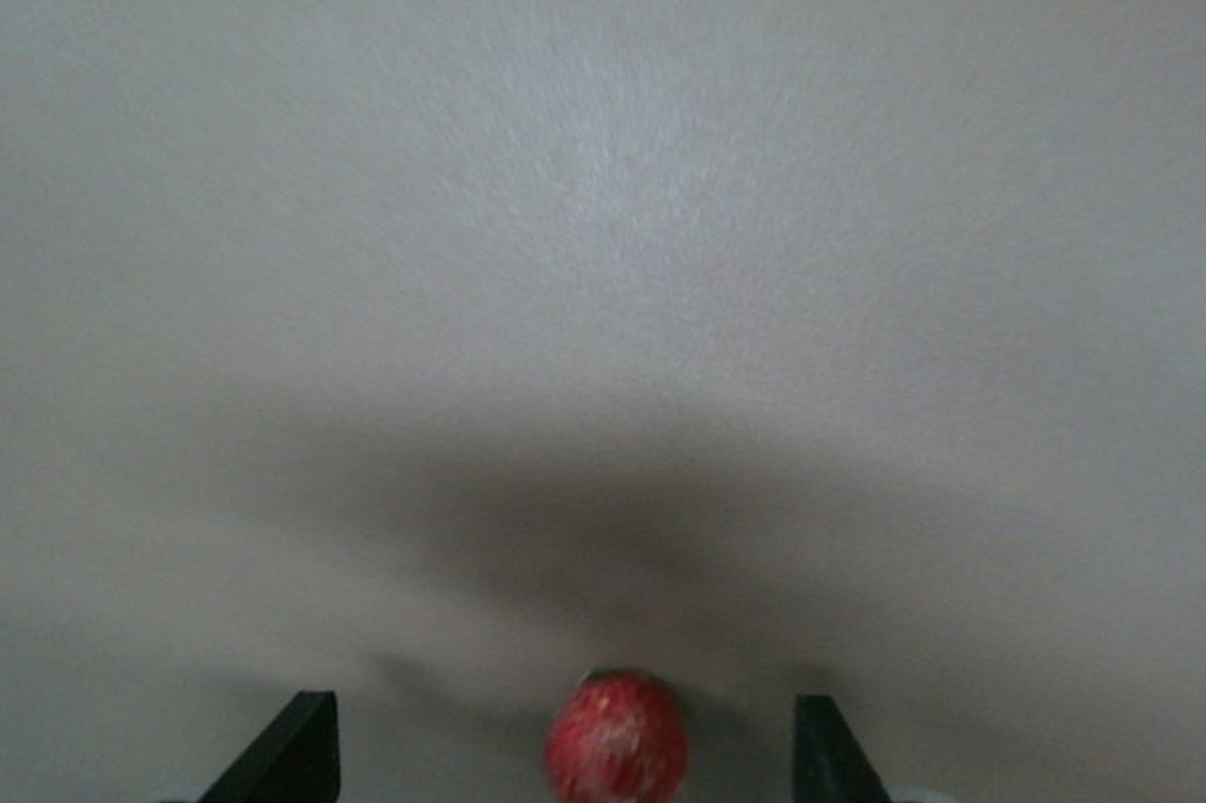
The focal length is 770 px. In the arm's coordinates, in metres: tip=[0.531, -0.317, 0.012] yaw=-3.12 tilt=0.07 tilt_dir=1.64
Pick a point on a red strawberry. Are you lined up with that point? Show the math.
Red strawberry: pixel (616, 750)
Spot straight below the gripper: (568, 702)
Offset right in the image ≈ 0.010 m
Offset up in the image ≈ -0.006 m
Image right, in the arm's axes = (cos(yaw), sin(yaw)) = (cos(-3.12), sin(-3.12)) = (-1.000, -0.022)
Image up, in the arm's axes = (-sin(yaw), cos(yaw)) = (0.022, -1.000)
Move = offset right × image right + offset up × image up = 0.010 × (-1.000, -0.022) + (-0.006) × (0.022, -1.000) = (-0.010, 0.006) m
New position = tip + move = (0.531, -0.317) + (-0.010, 0.006) = (0.521, -0.311) m
Distance to move = √((-0.010)² + 0.006²) = 0.012 m
Lined up (within 0.02 m)? 0.012 < 0.02, so yes
